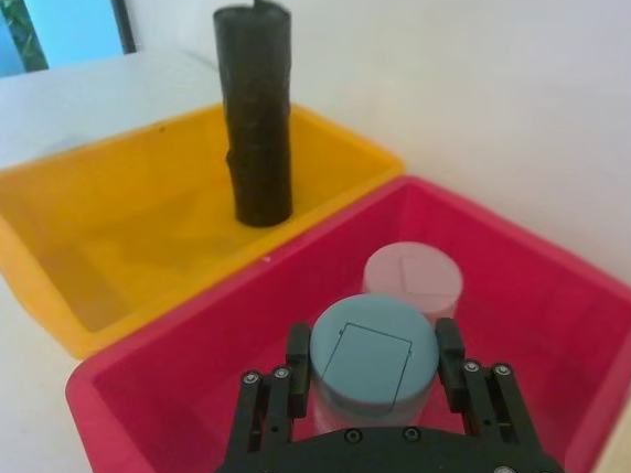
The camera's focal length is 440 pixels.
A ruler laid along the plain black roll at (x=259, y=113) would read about 16.2 centimeters.
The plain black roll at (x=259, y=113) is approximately 4.4 centimeters in width.
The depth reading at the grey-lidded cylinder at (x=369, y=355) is 15.6 centimeters.
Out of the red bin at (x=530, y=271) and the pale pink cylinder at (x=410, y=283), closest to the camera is the pale pink cylinder.
